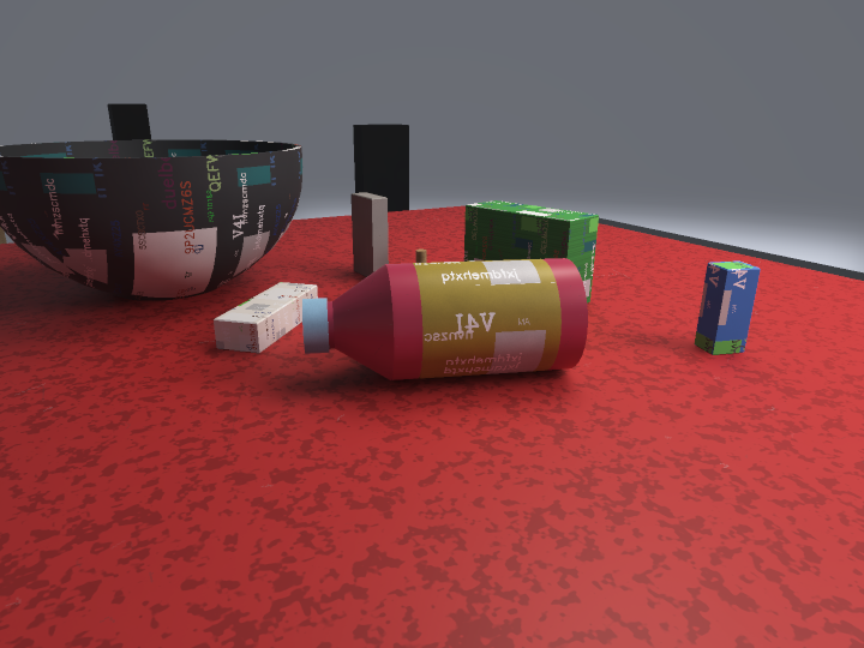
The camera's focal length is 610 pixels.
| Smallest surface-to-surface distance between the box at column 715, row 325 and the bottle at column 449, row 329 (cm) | 10 |
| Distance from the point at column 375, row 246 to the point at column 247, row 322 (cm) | 18 |
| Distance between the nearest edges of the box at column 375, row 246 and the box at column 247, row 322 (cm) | 9 |
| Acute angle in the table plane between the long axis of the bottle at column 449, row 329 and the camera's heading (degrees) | 80 |
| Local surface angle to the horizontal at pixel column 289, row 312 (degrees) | 89 |
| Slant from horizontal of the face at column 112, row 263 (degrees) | 51 |
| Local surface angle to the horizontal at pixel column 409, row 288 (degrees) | 39 |
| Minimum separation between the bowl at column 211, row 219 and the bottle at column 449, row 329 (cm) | 12 |
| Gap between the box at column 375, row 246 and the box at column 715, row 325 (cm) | 26 |
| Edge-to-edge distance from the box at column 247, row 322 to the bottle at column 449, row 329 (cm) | 4 |
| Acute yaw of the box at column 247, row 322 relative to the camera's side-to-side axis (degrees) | 76 |
